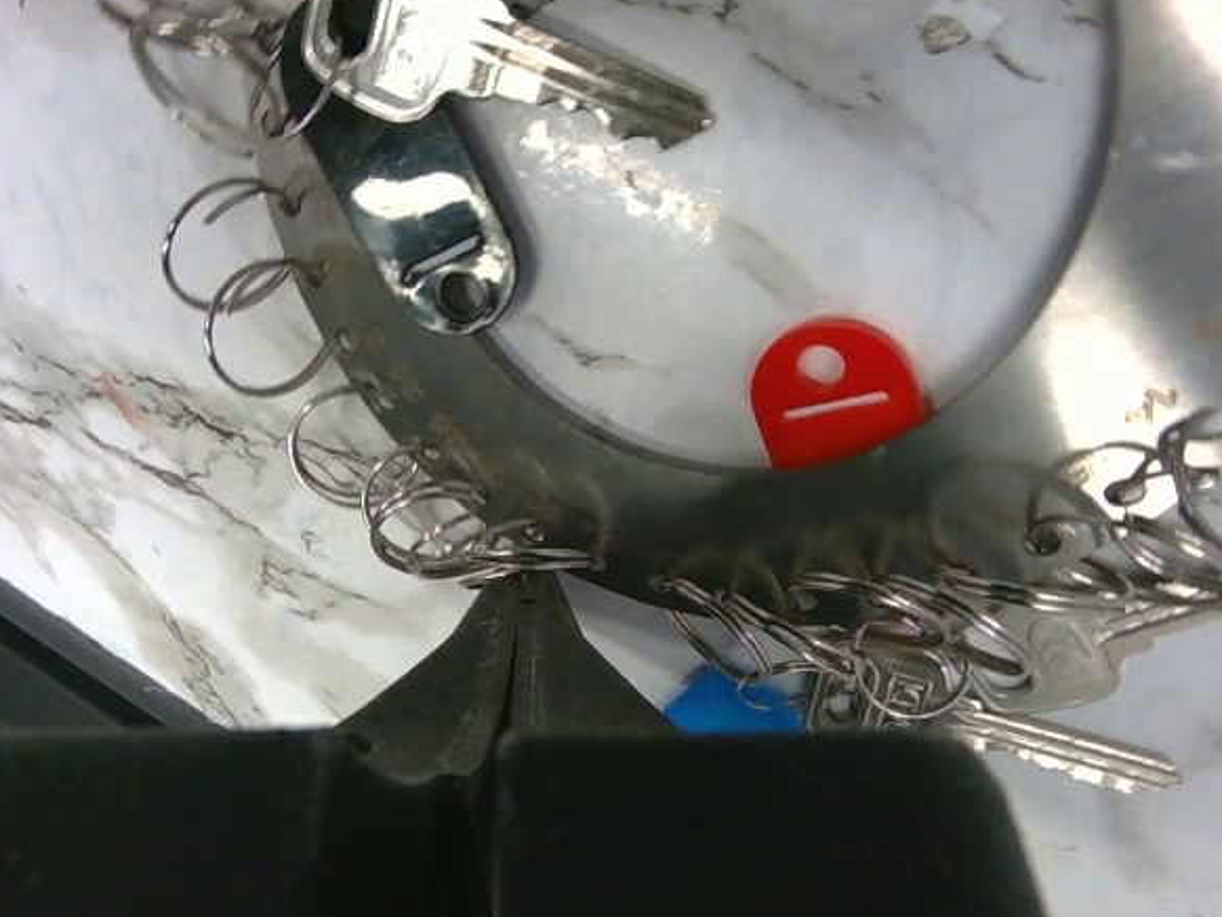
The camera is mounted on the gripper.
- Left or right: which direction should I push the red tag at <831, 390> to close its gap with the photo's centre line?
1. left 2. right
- 1
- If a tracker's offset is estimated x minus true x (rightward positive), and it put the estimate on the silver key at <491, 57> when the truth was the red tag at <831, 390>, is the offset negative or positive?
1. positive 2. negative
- 2
